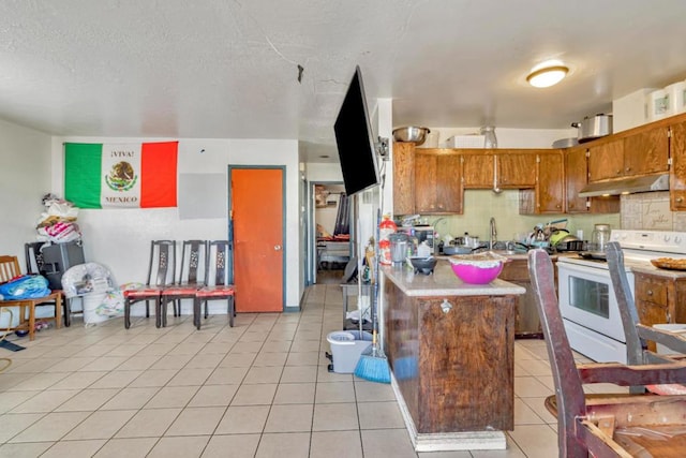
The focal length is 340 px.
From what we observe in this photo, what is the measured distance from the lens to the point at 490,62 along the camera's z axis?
2.56 metres

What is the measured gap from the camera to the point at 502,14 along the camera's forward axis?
1952mm

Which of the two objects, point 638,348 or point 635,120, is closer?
point 638,348

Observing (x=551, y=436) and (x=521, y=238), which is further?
(x=521, y=238)

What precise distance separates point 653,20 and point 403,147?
2.09 meters

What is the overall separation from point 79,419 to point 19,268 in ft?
9.11

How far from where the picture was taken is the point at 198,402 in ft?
7.90

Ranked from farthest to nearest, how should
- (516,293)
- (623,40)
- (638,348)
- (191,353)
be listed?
(191,353) → (623,40) → (516,293) → (638,348)

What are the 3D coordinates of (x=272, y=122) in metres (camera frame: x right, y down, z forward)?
(-0.80, -1.21, 3.92)

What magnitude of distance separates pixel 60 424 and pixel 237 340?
1639mm

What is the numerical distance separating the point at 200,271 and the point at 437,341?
373 centimetres

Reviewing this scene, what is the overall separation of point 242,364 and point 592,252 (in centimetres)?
350

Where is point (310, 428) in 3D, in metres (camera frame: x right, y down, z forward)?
(-0.20, 1.22, 2.11)

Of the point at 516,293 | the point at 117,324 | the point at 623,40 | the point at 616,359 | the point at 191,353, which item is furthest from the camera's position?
the point at 117,324

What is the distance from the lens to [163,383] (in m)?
2.70

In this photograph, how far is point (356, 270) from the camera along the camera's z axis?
11.7 ft

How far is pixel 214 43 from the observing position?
2221 millimetres

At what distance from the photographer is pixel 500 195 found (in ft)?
14.1

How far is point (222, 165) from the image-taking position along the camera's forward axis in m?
4.70

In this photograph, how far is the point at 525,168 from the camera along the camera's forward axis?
3.99 m

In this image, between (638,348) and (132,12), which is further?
(132,12)

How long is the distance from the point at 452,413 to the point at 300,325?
8.60 feet

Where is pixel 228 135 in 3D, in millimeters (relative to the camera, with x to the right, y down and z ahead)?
(-1499, -1224, 4520)
